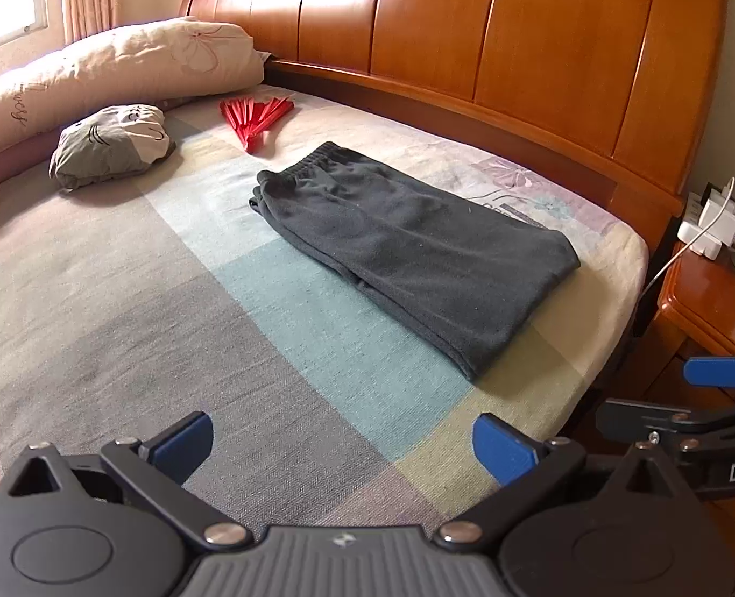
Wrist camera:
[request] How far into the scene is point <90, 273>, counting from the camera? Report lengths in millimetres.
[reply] 341 mm
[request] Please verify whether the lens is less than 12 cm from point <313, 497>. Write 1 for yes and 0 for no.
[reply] 0
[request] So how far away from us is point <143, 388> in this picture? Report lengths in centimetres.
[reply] 25.3 cm
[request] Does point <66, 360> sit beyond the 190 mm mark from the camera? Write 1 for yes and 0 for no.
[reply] 1
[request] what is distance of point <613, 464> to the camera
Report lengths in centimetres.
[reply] 8.2 cm
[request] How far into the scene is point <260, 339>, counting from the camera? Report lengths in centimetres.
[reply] 29.8 cm
